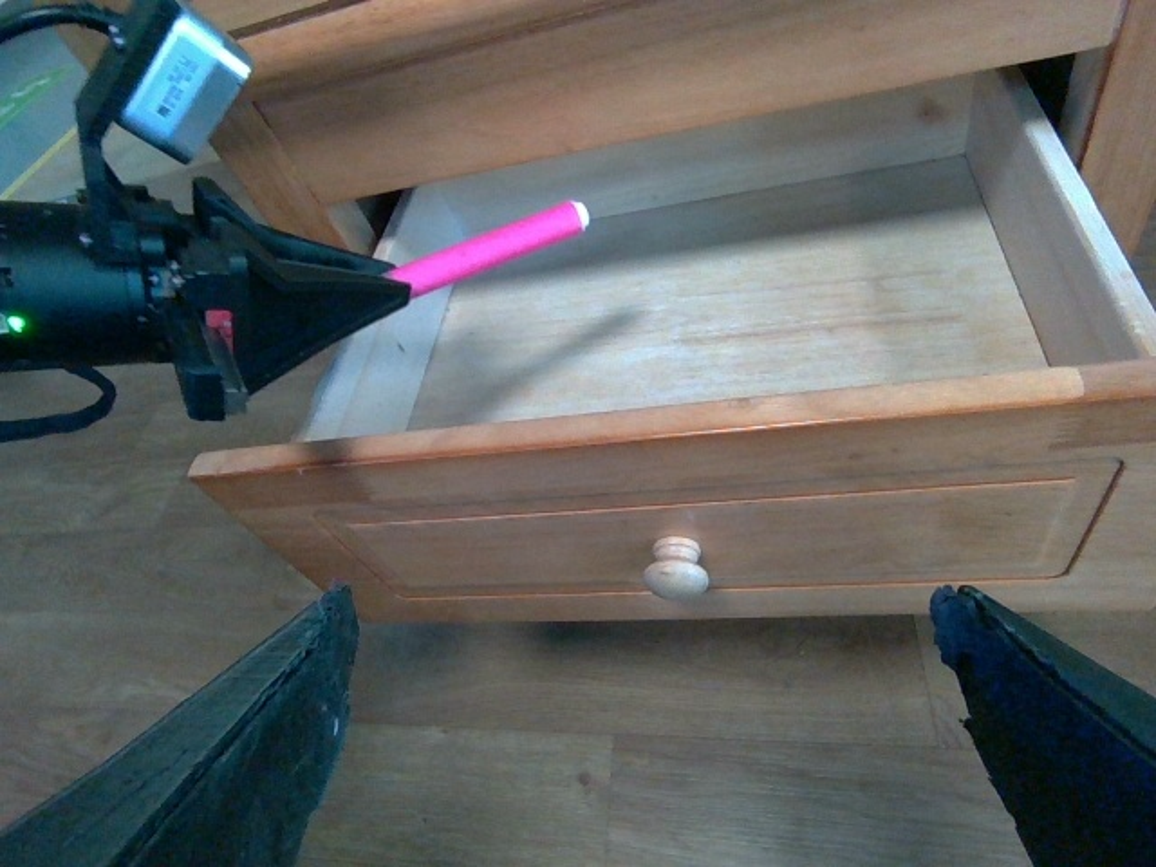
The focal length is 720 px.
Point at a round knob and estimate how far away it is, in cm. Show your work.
Position in the image: (676, 577)
Edges: (676, 537), (676, 598)
Size in the image = 598 - 537 = 61 px
Real size: about 2.3 cm
Depth = focal length * real size / size in the image = 720 * 2.3 / 61 = 27.1 cm
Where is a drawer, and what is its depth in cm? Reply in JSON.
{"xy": [837, 347], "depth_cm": 36.3}
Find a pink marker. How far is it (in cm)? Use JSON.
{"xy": [519, 239], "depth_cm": 32.3}
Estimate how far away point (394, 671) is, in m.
0.680
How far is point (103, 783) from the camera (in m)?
0.063
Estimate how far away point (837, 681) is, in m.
0.560
